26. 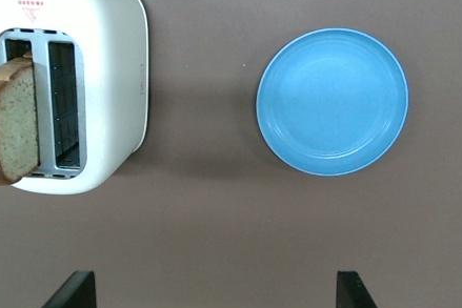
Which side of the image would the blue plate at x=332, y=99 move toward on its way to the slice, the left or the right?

Left.

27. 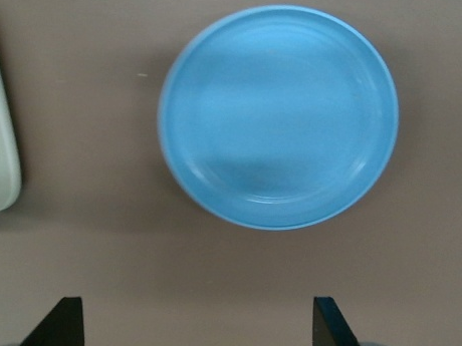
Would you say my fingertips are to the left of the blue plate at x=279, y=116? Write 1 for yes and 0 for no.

1

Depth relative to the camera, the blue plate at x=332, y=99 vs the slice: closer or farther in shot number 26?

Farther.

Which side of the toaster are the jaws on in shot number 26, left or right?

Right.

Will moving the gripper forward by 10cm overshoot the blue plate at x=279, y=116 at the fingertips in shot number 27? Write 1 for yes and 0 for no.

0

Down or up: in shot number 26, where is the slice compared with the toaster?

Down.

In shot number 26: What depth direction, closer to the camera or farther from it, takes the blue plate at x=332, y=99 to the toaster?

Closer.

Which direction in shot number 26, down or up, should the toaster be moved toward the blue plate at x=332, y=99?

Down.

